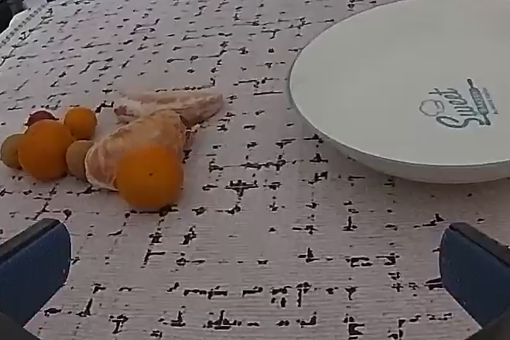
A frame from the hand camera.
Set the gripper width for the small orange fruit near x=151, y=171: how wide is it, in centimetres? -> 3.9 centimetres.
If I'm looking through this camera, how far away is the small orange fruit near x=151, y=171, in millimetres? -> 321 millimetres.
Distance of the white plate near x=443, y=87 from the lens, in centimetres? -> 37.3 centimetres.
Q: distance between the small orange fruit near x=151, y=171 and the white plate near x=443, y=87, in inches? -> 7.8 inches.
